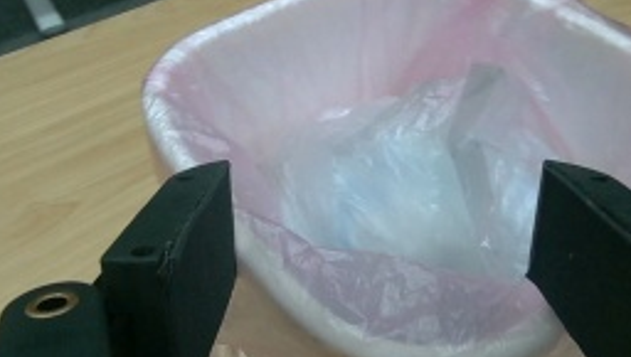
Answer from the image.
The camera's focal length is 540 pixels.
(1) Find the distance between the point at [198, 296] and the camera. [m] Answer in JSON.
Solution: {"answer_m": 0.083}
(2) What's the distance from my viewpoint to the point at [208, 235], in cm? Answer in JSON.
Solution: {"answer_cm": 9.0}
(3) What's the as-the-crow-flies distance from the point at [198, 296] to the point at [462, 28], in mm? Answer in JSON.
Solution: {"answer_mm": 184}
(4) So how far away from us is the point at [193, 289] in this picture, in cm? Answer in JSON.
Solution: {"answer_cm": 8.1}
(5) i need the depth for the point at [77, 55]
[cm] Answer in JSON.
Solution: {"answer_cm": 42.0}
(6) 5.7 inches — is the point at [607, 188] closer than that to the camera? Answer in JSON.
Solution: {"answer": true}
